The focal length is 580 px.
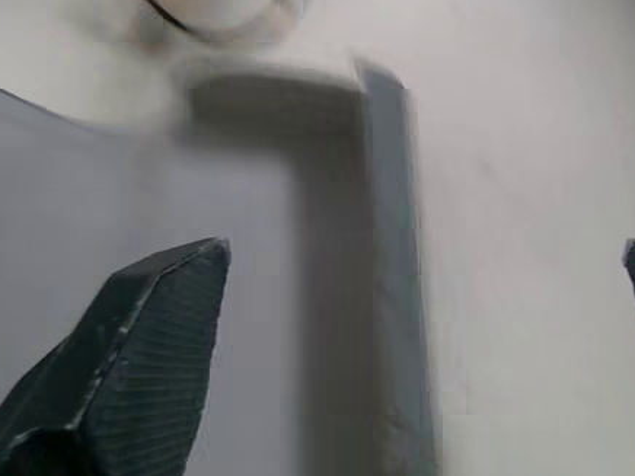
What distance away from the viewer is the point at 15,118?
0.16 m

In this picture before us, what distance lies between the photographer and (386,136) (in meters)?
0.16

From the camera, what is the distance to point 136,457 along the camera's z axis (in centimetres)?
6.9

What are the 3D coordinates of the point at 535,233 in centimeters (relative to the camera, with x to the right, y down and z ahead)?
(5.9, -0.1, 15.1)

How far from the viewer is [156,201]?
15.4 cm

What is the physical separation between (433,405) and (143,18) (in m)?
0.14

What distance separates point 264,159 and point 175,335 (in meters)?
0.08

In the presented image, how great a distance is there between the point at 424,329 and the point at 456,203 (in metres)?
0.04

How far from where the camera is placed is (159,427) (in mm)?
75

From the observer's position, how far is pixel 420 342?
0.14 meters

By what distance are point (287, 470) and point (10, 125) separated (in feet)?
0.38

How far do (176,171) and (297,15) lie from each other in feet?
0.20

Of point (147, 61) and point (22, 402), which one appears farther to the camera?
point (147, 61)

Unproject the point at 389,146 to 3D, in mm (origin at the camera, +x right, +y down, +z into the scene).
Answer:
(20, -25, 157)

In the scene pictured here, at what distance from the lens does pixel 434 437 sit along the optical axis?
0.13m

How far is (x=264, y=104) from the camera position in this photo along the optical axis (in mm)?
163

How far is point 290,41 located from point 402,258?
0.246 feet

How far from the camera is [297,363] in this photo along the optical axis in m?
0.14

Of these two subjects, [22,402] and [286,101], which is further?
[286,101]

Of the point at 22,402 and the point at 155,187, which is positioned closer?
the point at 22,402

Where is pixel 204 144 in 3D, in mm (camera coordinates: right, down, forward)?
(-31, -26, 159)
